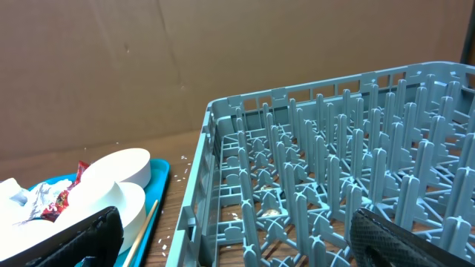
Relative to the gripper, the teal tray at x=156, y=188 is on the left.
The teal tray at x=156, y=188 lies ahead of the gripper tips, along the gripper axis, by 10.7 inches.
